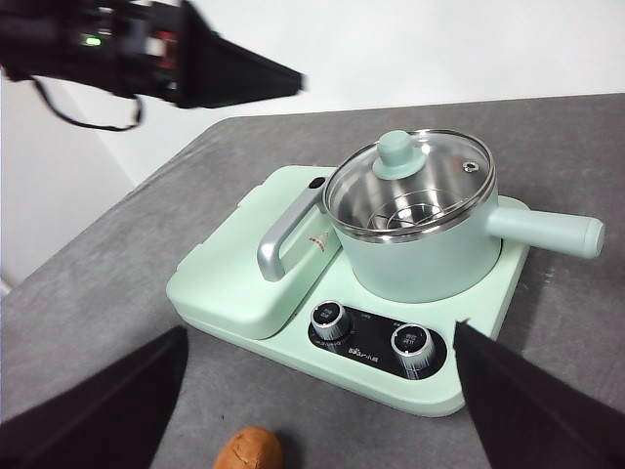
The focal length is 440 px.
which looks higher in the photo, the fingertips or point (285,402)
the fingertips
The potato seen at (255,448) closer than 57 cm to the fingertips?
yes
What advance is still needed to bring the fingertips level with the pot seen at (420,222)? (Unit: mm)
245 mm
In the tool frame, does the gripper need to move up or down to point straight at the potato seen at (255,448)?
down
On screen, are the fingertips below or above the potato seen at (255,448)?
above
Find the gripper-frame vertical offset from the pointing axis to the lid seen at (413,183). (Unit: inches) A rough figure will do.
1 in down
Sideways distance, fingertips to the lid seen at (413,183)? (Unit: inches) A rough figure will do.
3 in to the right
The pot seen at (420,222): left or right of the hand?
right
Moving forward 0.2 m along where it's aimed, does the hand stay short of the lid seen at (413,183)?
yes
